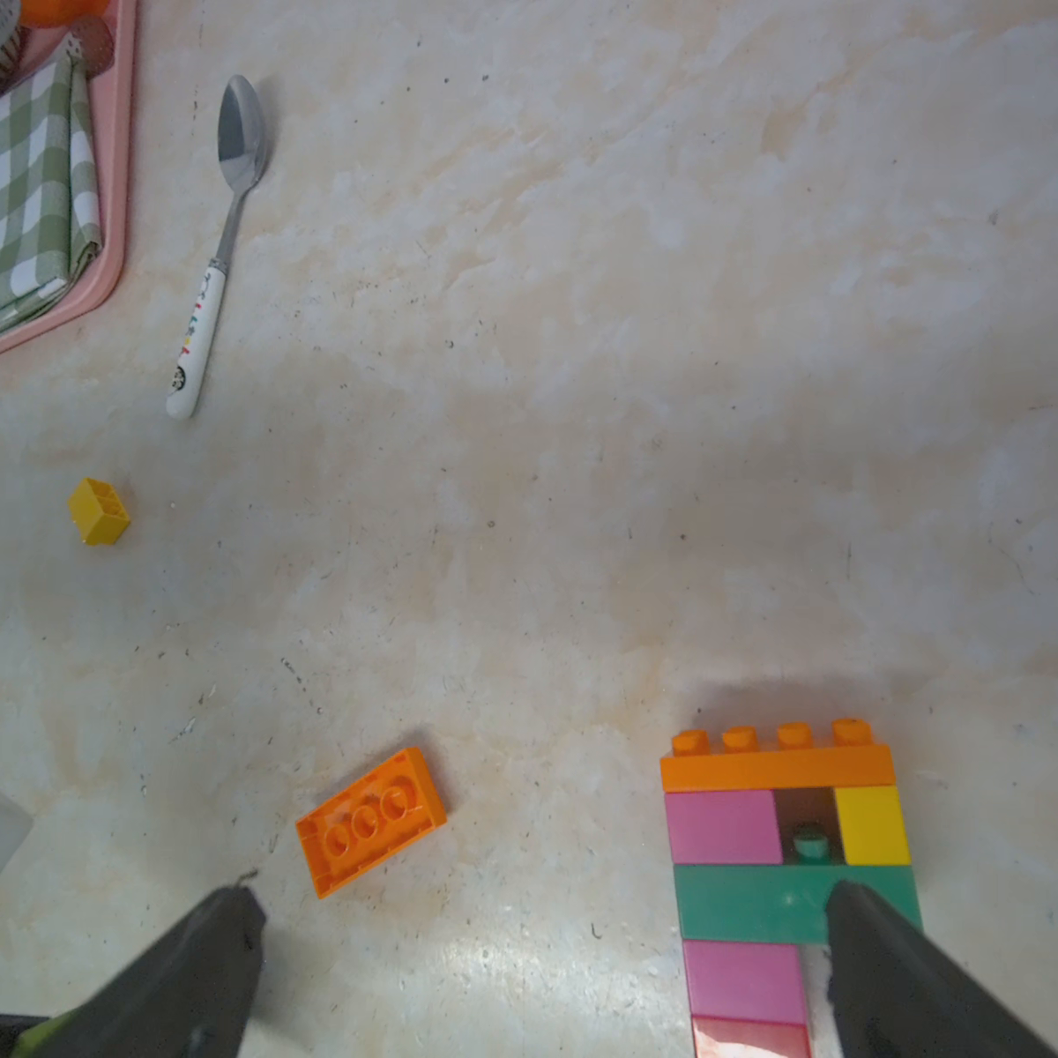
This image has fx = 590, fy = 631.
### If the camera were centred on the yellow brick at (101, 510) and should pan to centre the loose orange brick at (369, 821), which pan direction would be an error, left or right?
Left

### From the viewpoint of someone standing in front of the camera but facing away from the lens, on which side, left or right, does the yellow brick at (101, 510) sit relative to the loose orange brick at (369, 821)?
Left

### With y measured upward from the image's bottom edge, is the y of the loose orange brick at (369, 821) greater than the y of the yellow brick at (101, 510)?
No

